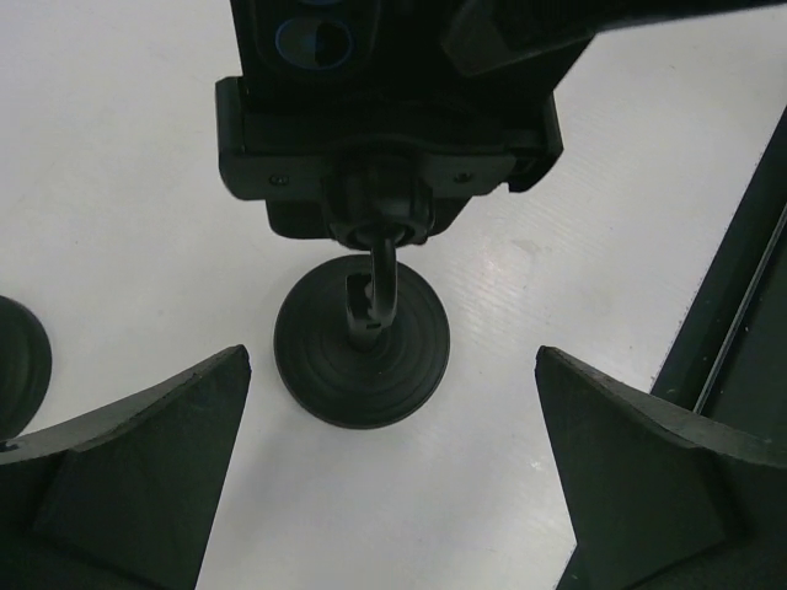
How far laterally do the gripper fingers have to travel to be aligned with the black stand @ (378, 355)?
Answer: 10 millimetres left
Along the approach axis only, how far from the fingertips to the black stand @ (378, 355)?
[a] 86 millimetres
[b] 45 millimetres
Answer: a
